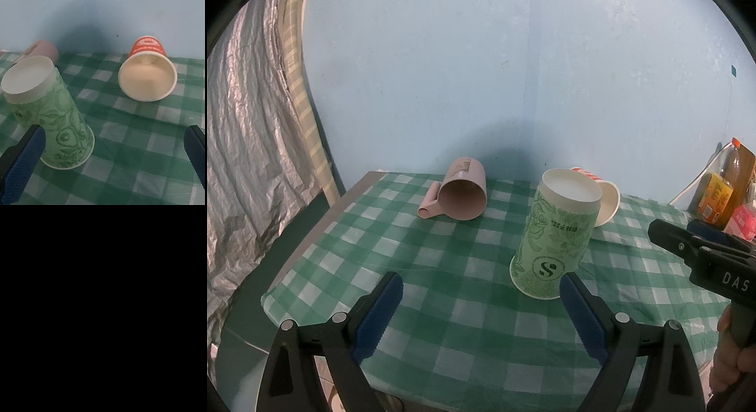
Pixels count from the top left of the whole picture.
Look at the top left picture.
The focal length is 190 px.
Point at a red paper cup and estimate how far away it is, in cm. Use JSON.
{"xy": [147, 74], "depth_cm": 32.0}
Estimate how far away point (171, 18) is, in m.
0.331
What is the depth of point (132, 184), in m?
0.201
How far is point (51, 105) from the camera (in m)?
0.171
